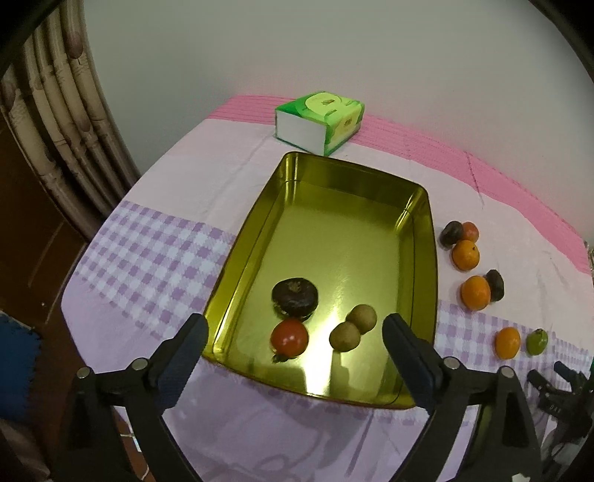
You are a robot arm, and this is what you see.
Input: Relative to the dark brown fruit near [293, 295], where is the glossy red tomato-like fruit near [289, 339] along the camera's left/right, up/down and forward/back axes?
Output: 3 millimetres to the left, then 31 millimetres down, then 19 millimetres back
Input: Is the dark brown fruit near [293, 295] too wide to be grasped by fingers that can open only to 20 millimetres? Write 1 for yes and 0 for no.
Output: 1
